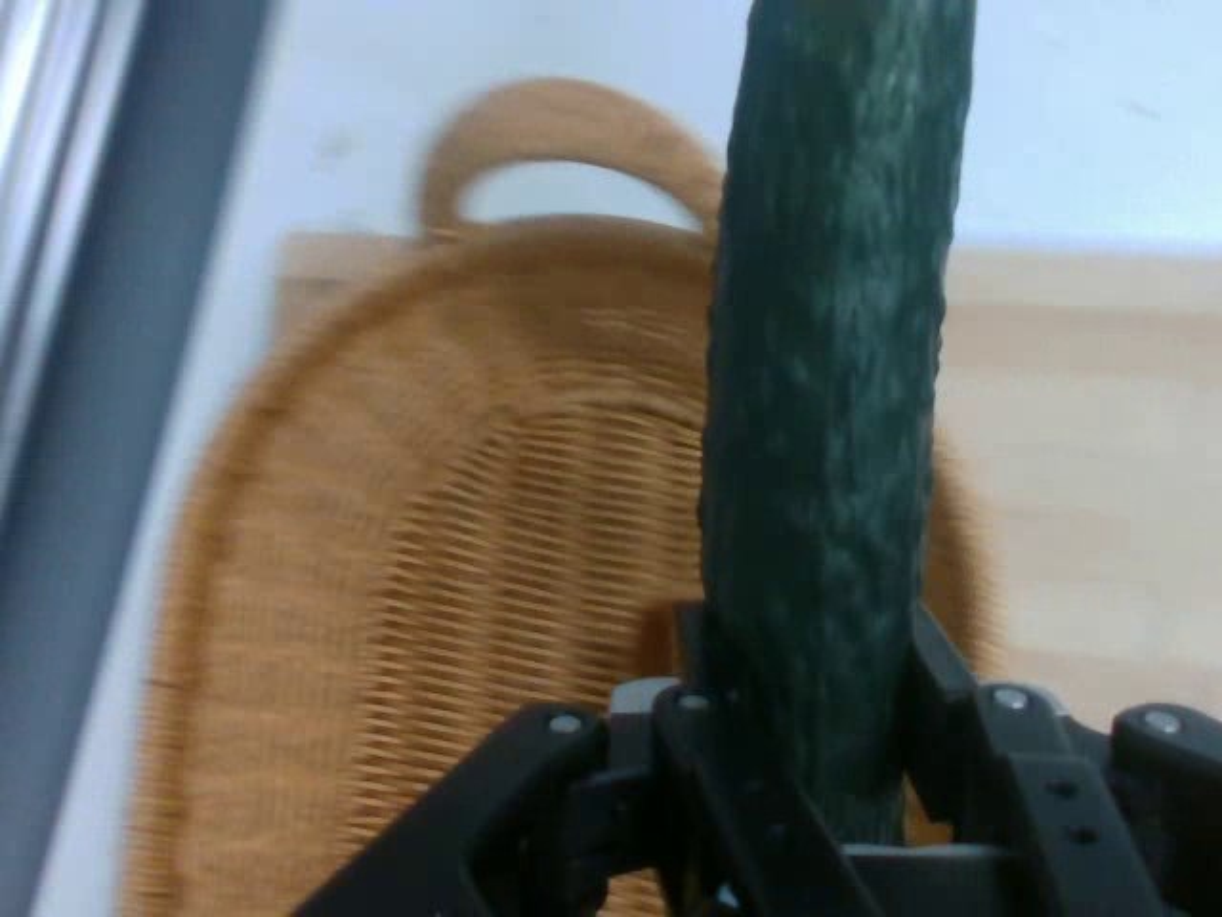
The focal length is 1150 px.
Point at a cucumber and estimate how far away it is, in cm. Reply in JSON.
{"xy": [831, 421], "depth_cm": 14.5}
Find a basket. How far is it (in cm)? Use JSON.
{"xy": [438, 629], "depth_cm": 42.5}
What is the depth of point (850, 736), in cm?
15.0
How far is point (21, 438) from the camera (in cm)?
60.6
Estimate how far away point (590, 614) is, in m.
0.421
